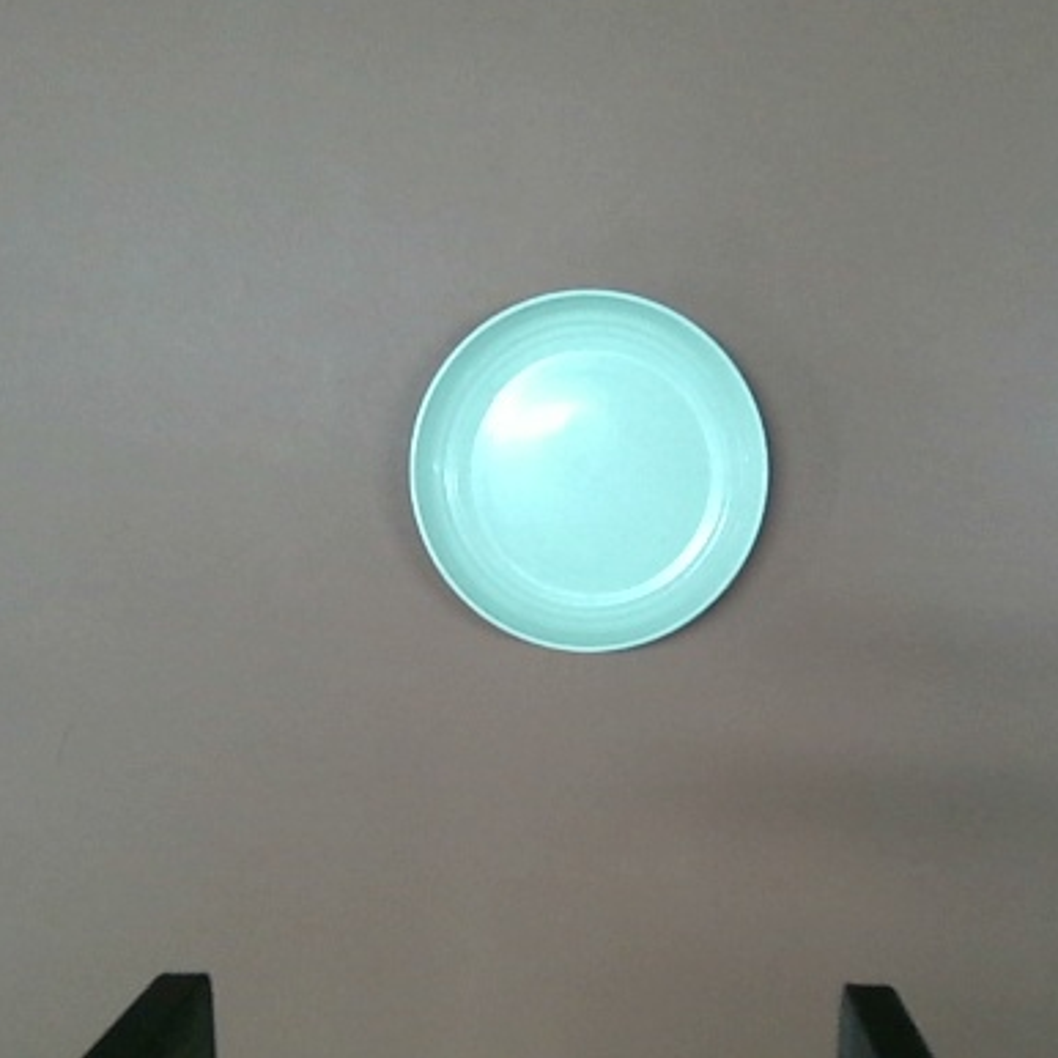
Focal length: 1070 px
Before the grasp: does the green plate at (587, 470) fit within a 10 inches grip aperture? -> yes
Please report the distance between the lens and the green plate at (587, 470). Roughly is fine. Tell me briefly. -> Somewhere near 24 inches.
